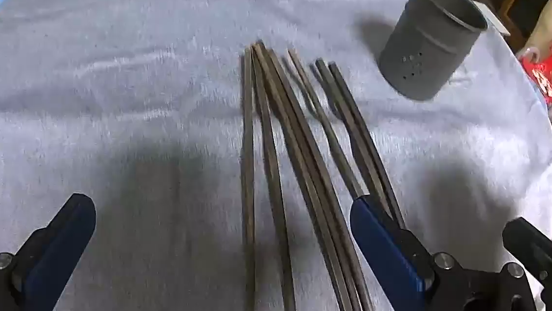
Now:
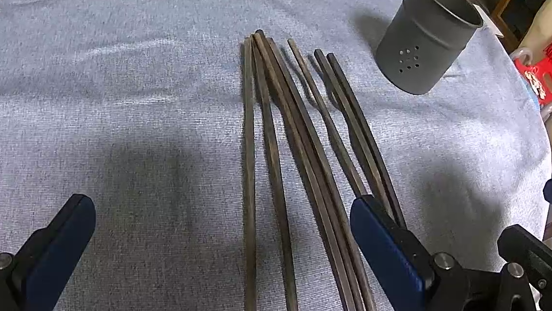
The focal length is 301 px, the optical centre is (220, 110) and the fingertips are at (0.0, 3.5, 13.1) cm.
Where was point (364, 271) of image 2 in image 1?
[364, 280]
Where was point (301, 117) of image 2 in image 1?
[301, 128]
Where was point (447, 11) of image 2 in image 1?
[450, 16]
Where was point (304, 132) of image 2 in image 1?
[305, 144]
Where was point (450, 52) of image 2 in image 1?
[454, 57]
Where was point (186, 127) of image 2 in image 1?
[185, 142]
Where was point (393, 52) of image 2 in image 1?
[397, 59]
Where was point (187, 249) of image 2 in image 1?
[186, 266]
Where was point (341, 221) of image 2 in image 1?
[342, 233]
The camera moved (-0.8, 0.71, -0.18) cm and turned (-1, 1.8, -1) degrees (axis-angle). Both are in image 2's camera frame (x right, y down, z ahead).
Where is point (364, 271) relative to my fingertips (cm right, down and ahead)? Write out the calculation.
In image 1: (364, 280)
Lens distortion: too large to triangulate
Depth by eye ≈ 16.6 cm
Right of the camera ≈ 9.8 cm
Down from the camera ≈ 10.9 cm
Offset = (right, down, depth) - fingertips = (9.8, 10.9, 16.6) - (0.0, 3.5, 13.1) = (9.8, 7.4, 3.5) cm
Between the fingers? no
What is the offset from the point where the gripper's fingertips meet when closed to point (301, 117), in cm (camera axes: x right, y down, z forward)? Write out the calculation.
In image 1: (301, 128)
Lens distortion: small
With the camera's turn undone = (301, 128) rotated by (1, -1.8, 1) degrees = (291, 124)
Shift in x = 291 - 301 = -10 px
Pixels from centre = 291 - 220 = 71 px
Depth = (focal length × move right - pixels from centre × move ahead) / shift = (301 × (-0.8) - 71 × (-0.18)) / (-10) = (-240.8 - (-12.78)) / (-10) = -228.02 / (-10) = 22.8 cm
Right of the camera ≈ 6.3 cm
Down from the camera ≈ 0.5 cm
Offset = (right, down, depth) - fingertips = (6.3, 0.5, 22.8) - (0.0, 3.5, 13.1) = (6.3, -3.0, 9.7) cm
Between the fingers? no
